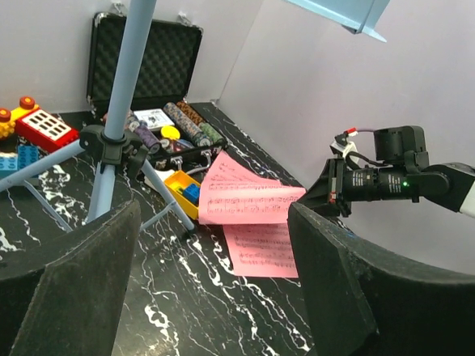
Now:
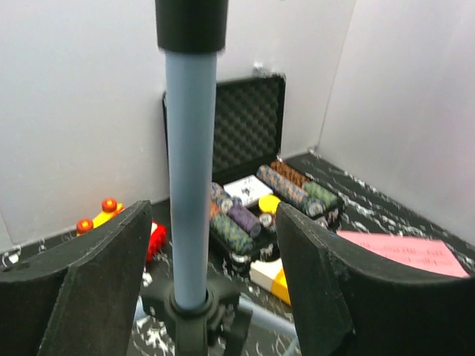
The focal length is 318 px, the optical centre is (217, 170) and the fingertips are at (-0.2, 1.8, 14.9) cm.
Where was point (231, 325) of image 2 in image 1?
[134, 155]
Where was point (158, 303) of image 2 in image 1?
[92, 134]
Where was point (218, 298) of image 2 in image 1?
[130, 139]
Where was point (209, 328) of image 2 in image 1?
[123, 152]
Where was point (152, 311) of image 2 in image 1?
[86, 143]
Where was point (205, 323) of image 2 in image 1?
[121, 149]
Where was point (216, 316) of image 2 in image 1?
[127, 147]
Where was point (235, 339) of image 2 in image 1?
[135, 163]
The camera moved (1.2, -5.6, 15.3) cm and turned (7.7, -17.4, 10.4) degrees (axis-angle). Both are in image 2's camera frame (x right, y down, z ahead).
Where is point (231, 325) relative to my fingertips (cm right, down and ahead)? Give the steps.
Same point in image 1: (134, 155)
Lens distortion: small
With the camera's turn undone = (134, 155) rotated by (-7.7, 17.4, -10.4) degrees = (234, 204)
Disparity in y = 204 - 325 = -121 px
Pixels from centre = 204 - 170 = 34 px
Depth = (focal length * move down - pixels from centre * move ahead) / disparity = (318 * (-5.6) - 34 * 15.3) / (-121) = (-1780.8 - 520.2) / (-121) = -2301 / (-121) = 19.0 cm
Right of the camera = (x - centre x) * depth / focal length = (231 - 217) * 19.0 / 318 = 0.8 cm
Down from the camera = (y - centre y) * depth / focal length = (325 - 170) * 19.0 / 318 = 9.3 cm
From the fingertips = (right, down, depth) - fingertips = (0.8, 9.3, 19.0) - (-0.2, 1.8, 14.9) = (1.0, 7.5, 4.1) cm
Would closing now pinch that exact spot? no
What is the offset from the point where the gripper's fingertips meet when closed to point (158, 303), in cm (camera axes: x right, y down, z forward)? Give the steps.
Same point in image 1: (92, 134)
Lens distortion: small
With the camera's turn undone = (92, 134) rotated by (-7.7, 17.4, -10.4) degrees = (194, 191)
Disparity in y = 191 - 303 = -112 px
Pixels from centre = 191 - 170 = 21 px
Depth = (focal length * move down - pixels from centre * move ahead) / disparity = (318 * (-5.6) - 21 * 15.3) / (-112) = (-1780.8 - 321.3) / (-112) = -2102.1 / (-112) = 18.8 cm
Right of the camera = (x - centre x) * depth / focal length = (158 - 217) * 18.8 / 318 = -3.5 cm
Down from the camera = (y - centre y) * depth / focal length = (303 - 170) * 18.8 / 318 = 7.9 cm
From the fingertips = (right, down, depth) - fingertips = (-3.5, 7.9, 18.8) - (-0.2, 1.8, 14.9) = (-3.3, 6.1, 3.9) cm
Would closing now pinch that exact spot? no
